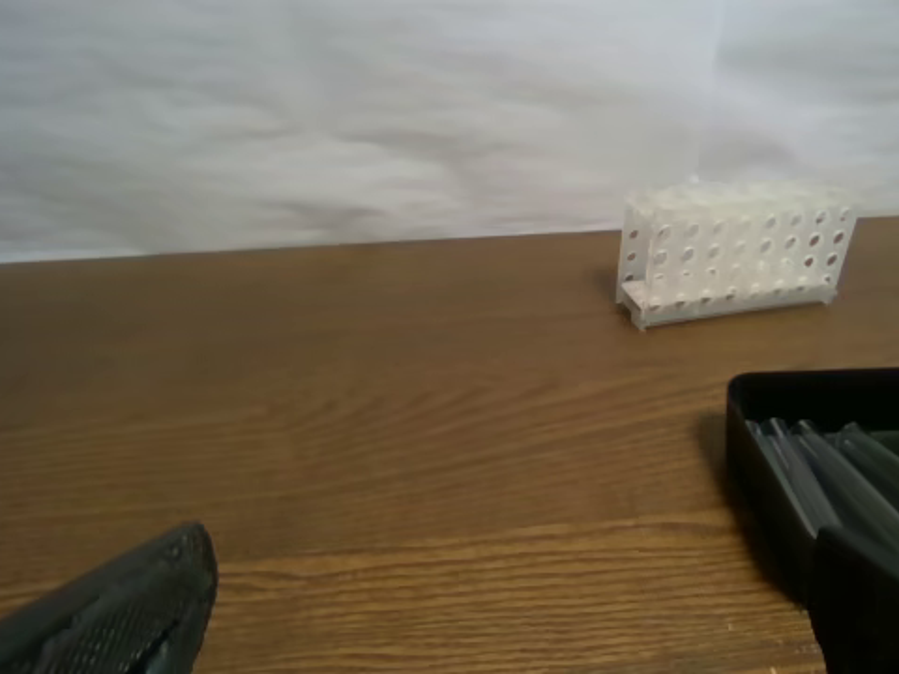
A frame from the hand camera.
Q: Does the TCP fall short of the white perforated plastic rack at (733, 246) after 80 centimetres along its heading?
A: No
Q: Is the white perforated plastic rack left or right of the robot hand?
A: Right
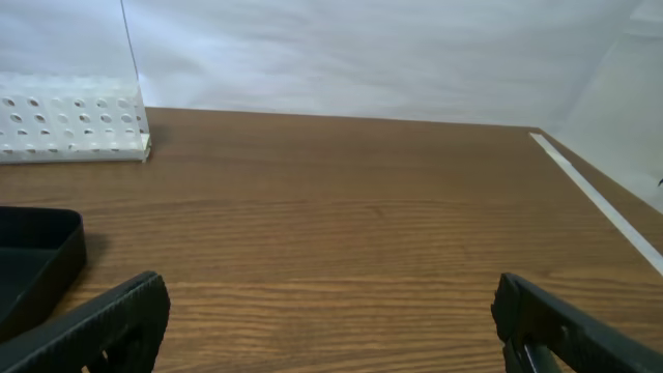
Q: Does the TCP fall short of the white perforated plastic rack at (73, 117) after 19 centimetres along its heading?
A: Yes
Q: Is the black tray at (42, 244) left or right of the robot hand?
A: Left
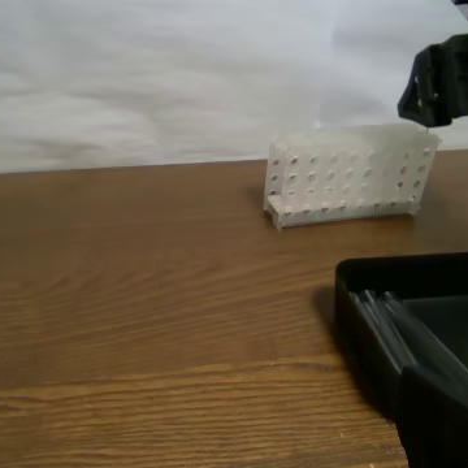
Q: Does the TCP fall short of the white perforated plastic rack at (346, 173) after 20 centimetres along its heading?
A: Yes
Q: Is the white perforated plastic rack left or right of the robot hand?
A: Right
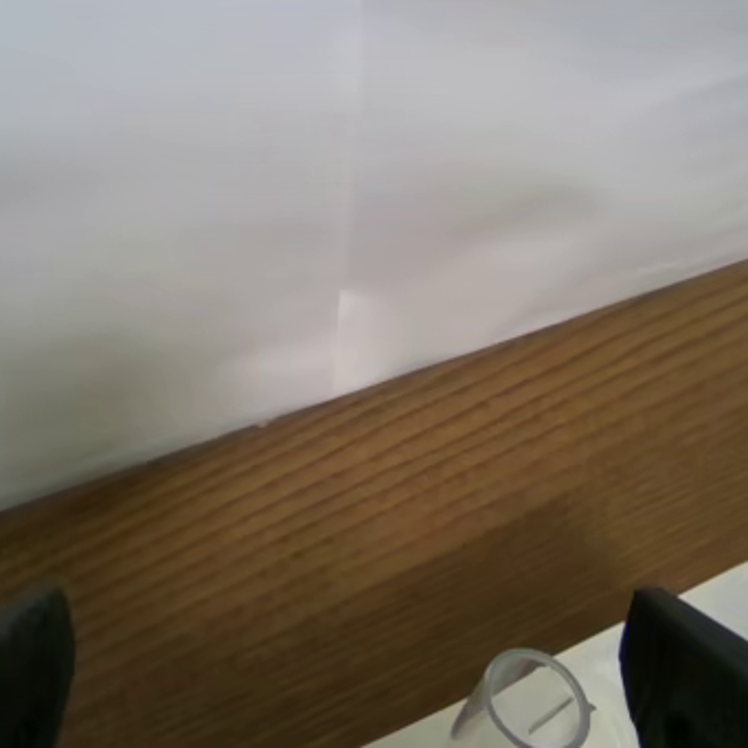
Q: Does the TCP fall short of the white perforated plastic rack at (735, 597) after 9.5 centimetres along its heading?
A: No
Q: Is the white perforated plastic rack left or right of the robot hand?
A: Right
